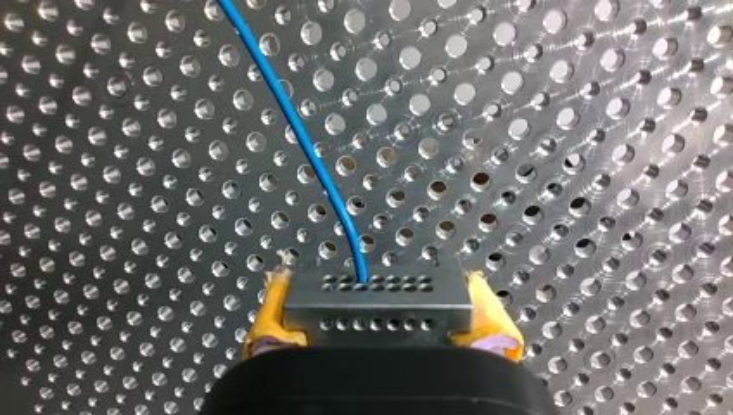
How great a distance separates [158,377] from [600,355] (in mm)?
246

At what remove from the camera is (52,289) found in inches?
11.67

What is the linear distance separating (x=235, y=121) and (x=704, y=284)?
0.755ft

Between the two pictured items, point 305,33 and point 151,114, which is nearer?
point 305,33

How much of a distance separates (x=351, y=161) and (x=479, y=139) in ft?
0.20

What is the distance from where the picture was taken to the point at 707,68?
0.689 feet

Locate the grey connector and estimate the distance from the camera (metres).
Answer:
(381,315), 0.113 metres

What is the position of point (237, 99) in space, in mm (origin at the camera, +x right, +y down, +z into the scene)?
(-62, -58, 245)

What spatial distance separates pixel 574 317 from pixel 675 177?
7.8 centimetres

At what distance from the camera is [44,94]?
0.26m

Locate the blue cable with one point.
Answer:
(298, 130)

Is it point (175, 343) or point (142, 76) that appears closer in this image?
point (142, 76)

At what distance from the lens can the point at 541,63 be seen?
21.9 cm

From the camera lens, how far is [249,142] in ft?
0.82

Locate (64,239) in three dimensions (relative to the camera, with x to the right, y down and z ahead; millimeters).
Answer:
(-165, 9, 284)

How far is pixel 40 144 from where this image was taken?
0.27 meters

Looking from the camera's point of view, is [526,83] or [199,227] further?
[199,227]

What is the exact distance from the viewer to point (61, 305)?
0.30m

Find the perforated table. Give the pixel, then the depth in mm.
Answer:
(560, 173), 233 mm

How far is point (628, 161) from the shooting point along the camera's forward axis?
0.744ft
